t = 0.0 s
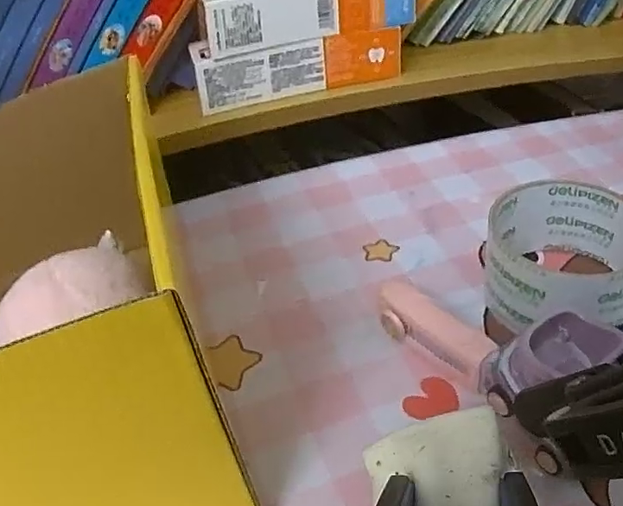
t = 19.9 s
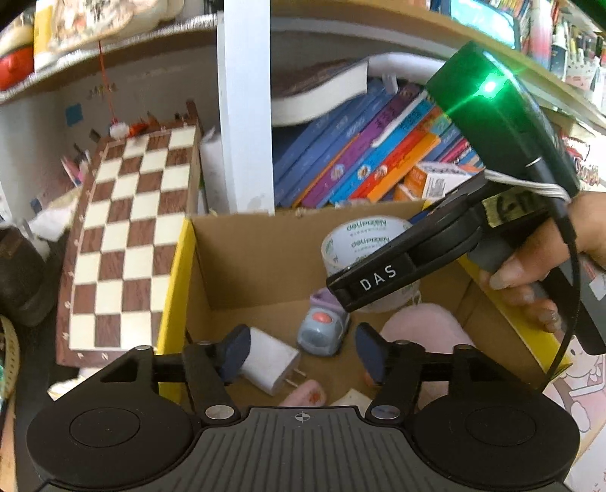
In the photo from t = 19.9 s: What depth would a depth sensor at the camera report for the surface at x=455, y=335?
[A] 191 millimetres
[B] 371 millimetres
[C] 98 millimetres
[A] 191 millimetres
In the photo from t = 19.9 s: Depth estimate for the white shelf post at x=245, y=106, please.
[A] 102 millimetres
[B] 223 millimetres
[B] 223 millimetres
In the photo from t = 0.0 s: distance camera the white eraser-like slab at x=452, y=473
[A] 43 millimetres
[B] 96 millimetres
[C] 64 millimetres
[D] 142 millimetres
[D] 142 millimetres
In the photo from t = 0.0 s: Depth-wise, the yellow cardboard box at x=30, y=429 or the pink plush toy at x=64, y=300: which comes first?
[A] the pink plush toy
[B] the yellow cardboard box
[B] the yellow cardboard box
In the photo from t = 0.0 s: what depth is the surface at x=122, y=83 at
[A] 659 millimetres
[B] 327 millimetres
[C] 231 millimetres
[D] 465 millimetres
[B] 327 millimetres
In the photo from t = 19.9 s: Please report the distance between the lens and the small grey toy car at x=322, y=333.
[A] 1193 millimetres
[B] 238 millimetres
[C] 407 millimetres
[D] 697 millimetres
[B] 238 millimetres
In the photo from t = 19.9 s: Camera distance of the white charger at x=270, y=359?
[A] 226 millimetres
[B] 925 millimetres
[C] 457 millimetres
[A] 226 millimetres
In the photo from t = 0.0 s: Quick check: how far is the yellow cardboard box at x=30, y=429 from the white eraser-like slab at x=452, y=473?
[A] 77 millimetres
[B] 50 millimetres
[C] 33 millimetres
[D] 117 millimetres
[D] 117 millimetres
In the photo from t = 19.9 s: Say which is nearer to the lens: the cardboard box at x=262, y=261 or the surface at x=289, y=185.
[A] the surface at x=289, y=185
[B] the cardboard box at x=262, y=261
[B] the cardboard box at x=262, y=261
